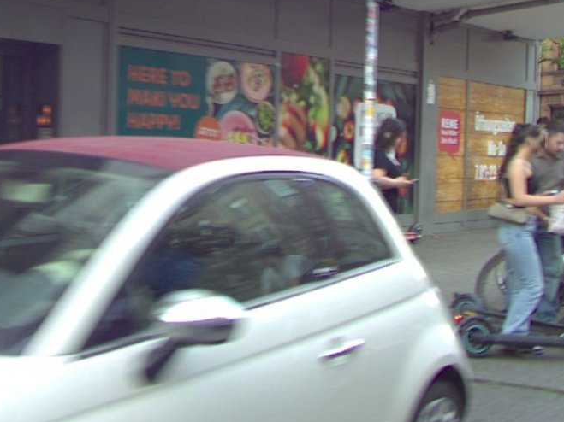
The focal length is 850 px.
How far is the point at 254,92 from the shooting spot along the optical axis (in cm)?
1061

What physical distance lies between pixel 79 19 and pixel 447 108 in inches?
309

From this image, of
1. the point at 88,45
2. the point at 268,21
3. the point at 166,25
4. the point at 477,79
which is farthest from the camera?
the point at 477,79

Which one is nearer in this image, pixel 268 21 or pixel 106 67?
pixel 106 67

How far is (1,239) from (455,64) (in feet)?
39.9

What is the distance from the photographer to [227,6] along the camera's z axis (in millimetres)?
10112

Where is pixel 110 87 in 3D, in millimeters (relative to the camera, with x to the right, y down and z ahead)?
(-1752, -1236, 8672)

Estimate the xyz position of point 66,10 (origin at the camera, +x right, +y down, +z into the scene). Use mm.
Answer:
(-2090, -1904, 8101)

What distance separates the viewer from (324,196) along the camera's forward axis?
3212mm

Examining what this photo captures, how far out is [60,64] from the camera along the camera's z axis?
816cm

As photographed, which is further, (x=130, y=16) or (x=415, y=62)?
(x=415, y=62)

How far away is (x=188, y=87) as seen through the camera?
967cm

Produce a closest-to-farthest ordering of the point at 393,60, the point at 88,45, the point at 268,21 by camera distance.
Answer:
the point at 88,45 → the point at 268,21 → the point at 393,60

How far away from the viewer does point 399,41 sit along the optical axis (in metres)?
13.3

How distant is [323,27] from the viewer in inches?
461

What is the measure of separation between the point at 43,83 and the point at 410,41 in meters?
6.84

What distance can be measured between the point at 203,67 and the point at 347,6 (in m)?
3.15

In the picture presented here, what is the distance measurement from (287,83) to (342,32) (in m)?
1.36

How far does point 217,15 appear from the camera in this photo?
996 cm

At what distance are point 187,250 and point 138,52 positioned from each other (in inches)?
221

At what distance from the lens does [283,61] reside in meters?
11.0

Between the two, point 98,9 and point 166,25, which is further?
point 166,25

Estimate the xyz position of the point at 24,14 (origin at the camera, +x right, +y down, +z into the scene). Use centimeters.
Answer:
(-242, -181, 773)
